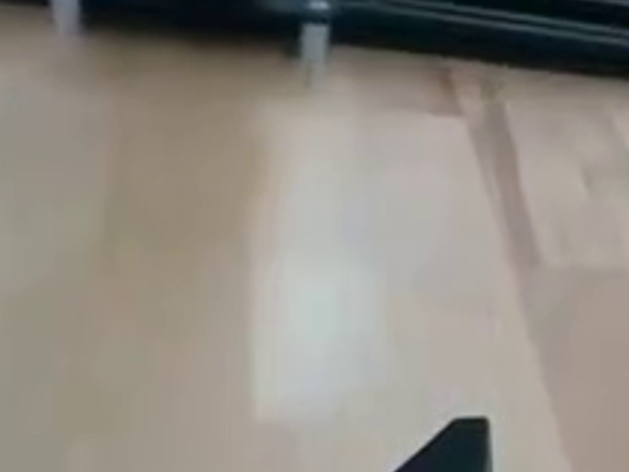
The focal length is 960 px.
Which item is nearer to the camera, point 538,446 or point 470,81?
point 538,446

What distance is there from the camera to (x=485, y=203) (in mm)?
393

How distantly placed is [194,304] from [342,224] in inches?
2.77

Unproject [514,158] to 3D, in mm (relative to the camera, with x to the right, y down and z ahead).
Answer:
(88, -34, 422)

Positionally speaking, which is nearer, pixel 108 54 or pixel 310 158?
pixel 310 158

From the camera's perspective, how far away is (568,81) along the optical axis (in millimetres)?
493

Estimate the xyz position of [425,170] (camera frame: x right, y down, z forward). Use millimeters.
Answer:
(47, -27, 407)

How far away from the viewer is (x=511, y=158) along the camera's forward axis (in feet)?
1.386

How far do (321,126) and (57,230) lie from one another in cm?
12.4

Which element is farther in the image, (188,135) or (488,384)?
(188,135)

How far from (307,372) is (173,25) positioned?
0.227 m

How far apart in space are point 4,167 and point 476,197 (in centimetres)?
17.3

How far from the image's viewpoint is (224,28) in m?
0.471

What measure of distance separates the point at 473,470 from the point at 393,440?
7.96 inches

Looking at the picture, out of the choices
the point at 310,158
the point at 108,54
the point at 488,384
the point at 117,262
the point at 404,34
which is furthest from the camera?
the point at 404,34

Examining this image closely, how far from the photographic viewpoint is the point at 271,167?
0.394 m

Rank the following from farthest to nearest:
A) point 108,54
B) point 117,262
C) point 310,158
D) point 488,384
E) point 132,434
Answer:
point 108,54 → point 310,158 → point 117,262 → point 488,384 → point 132,434

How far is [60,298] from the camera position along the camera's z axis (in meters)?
0.322

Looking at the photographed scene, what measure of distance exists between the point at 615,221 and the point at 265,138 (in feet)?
0.484

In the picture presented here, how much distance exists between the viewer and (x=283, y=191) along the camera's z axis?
0.382 meters

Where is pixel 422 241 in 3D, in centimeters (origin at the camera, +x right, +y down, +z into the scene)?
(4.1, 0.2, 36.6)

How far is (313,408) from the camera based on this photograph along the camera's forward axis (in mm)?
294

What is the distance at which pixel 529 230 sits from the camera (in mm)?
381
